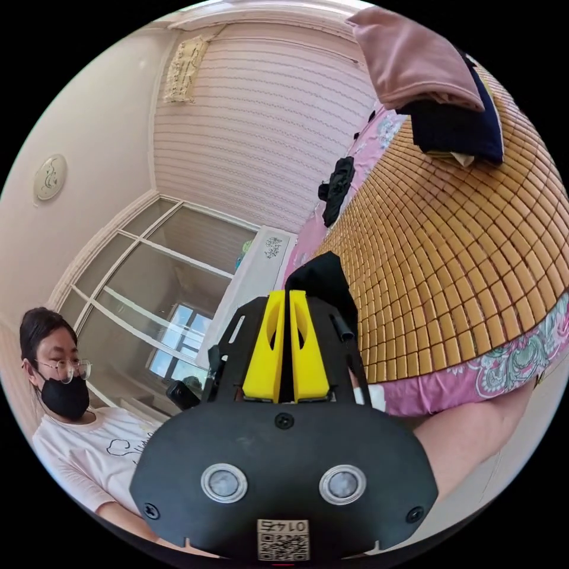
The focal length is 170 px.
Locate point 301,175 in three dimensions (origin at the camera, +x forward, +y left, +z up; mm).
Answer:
(1842, -196, 1480)

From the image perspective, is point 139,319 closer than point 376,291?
No

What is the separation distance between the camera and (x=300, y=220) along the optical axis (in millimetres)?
2364

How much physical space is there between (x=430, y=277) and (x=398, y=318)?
0.12 metres

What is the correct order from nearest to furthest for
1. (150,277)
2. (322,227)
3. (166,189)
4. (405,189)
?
(405,189) < (322,227) < (150,277) < (166,189)

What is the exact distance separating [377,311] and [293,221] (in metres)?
2.29

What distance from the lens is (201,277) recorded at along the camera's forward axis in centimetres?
190.4

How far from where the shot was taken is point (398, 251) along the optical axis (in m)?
0.39

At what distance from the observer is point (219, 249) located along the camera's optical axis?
223.4 centimetres

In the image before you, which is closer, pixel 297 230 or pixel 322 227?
pixel 322 227

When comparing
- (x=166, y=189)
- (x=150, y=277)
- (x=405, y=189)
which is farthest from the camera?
(x=166, y=189)

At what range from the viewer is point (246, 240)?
2468 mm

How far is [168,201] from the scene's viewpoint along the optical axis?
2323mm

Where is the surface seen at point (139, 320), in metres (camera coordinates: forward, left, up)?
(1.389, 1.616, -0.326)

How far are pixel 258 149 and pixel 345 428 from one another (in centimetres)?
243.3

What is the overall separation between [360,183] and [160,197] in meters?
3.32

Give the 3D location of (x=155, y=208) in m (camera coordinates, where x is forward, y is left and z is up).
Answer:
(2.153, 2.276, 1.422)

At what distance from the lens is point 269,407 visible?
4.9 cm

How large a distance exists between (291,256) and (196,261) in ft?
4.17

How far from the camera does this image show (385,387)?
277 millimetres

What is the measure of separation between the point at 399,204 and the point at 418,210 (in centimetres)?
11.5

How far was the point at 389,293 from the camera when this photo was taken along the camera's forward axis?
0.38 m
